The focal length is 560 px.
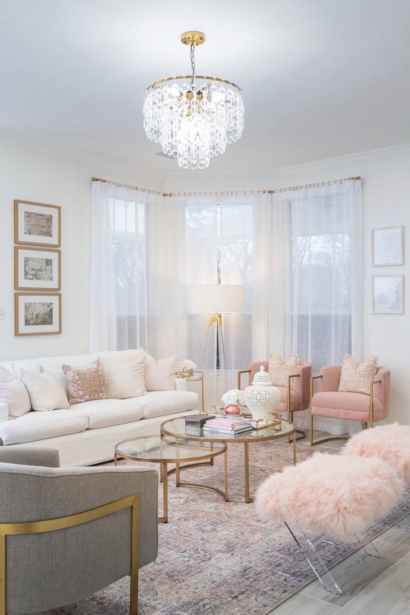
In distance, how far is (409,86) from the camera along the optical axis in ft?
13.2

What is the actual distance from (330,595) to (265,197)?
15.5 ft

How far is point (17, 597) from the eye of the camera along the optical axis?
77.1 inches

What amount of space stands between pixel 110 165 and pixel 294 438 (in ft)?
11.7

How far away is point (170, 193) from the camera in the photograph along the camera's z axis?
662 centimetres

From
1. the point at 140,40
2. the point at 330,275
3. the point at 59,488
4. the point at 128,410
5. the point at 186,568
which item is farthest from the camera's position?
the point at 330,275

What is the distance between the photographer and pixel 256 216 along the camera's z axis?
6.45 meters

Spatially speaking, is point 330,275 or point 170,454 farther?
point 330,275

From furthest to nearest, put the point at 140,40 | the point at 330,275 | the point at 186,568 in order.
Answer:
the point at 330,275 → the point at 140,40 → the point at 186,568

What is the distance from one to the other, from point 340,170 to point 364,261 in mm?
1045

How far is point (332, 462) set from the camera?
9.50 ft

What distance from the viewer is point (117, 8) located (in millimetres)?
2996

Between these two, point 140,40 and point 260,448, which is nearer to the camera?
point 140,40

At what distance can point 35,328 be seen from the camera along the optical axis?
5273mm

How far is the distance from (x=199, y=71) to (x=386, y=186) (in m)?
2.62

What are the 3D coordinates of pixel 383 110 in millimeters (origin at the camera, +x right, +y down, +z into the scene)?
(1448, -1599, 4527)

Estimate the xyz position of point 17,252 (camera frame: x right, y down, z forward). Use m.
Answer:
(-1.72, -0.50, 5.14)

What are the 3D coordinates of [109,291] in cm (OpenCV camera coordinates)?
(-100, -16, 586)

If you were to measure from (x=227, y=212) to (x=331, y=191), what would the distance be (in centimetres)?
122

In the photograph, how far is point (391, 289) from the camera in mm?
5602

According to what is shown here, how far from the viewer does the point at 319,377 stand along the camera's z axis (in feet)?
18.0

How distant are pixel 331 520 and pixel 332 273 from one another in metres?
3.84

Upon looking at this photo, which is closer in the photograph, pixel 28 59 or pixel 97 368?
pixel 28 59
